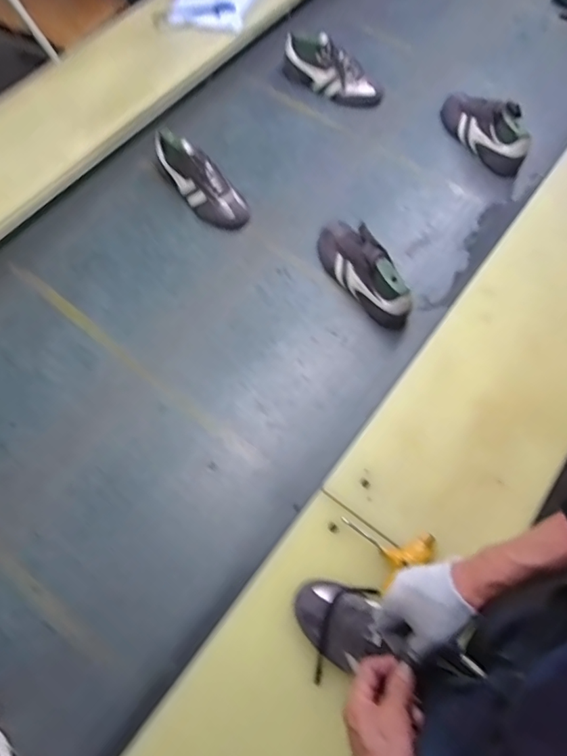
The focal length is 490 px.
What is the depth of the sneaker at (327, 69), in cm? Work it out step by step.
Edge pixels: (285, 41), (381, 100)
Actual size parallel to the image plane ≈ 24.6 cm
Size in the image = sqrt((381 - 285)^2 + (100 - 41)^2) = 113 px
Depth = focal length * actual size / size in the image = 490 * 24.6 / 113 = 106.7 cm
